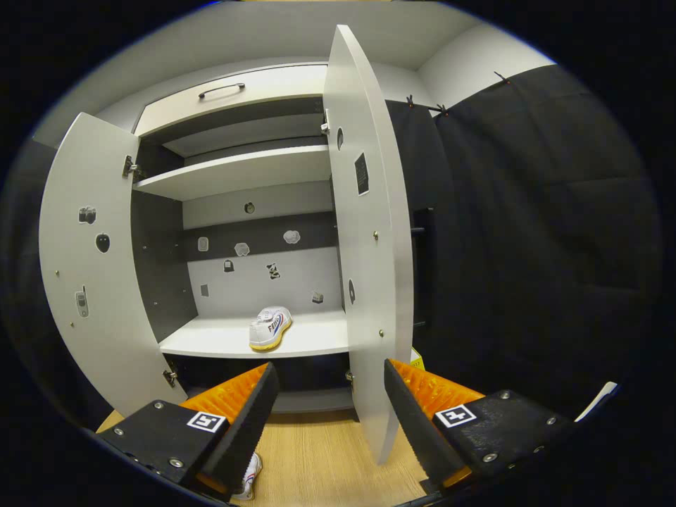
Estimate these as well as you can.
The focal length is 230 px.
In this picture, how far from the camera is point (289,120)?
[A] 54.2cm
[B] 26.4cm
A
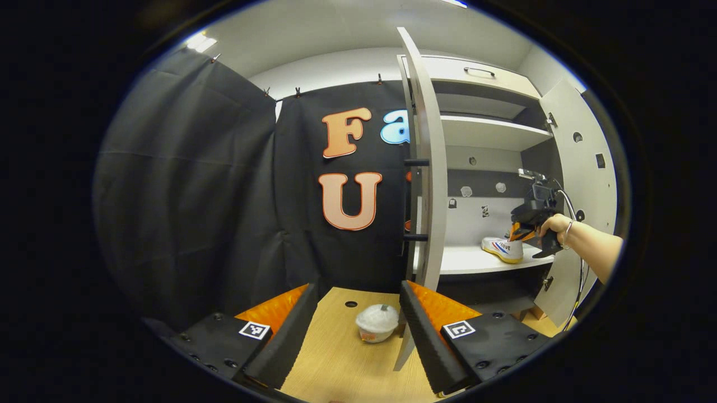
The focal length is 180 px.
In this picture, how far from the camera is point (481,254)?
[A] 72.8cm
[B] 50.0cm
B
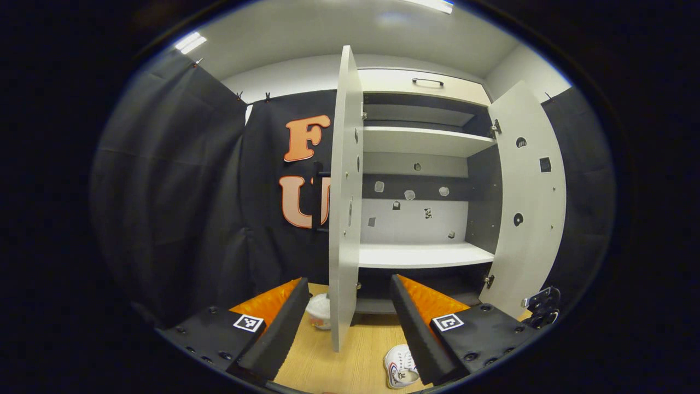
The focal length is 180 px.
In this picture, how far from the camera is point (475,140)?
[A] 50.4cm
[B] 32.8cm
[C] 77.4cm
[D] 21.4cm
A
